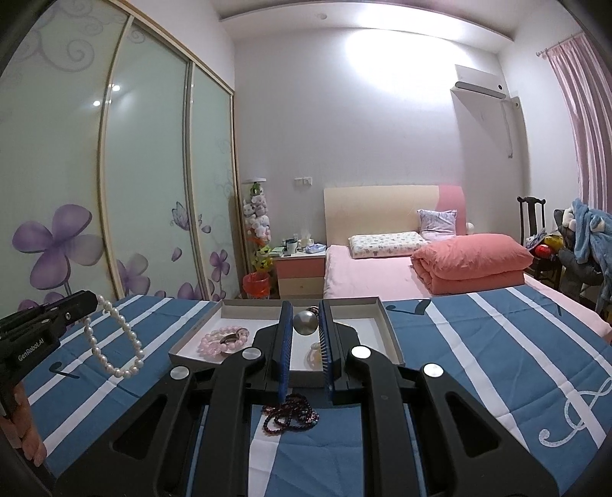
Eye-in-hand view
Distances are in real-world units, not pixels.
Next, the distance between pixel (308, 276) and pixel (288, 122).
5.1 ft
Would pixel (296, 338) be more than 0.93 ft from the camera in this shot? Write 1 for yes and 0 for no.
1
Compute the norm of the vector from pixel (343, 330) to pixel (168, 248).
4.9 ft
Looking at this photo, would you say pixel (184, 177) is nearer to the camera than pixel (343, 330)? Write 1 for yes and 0 for no.
0
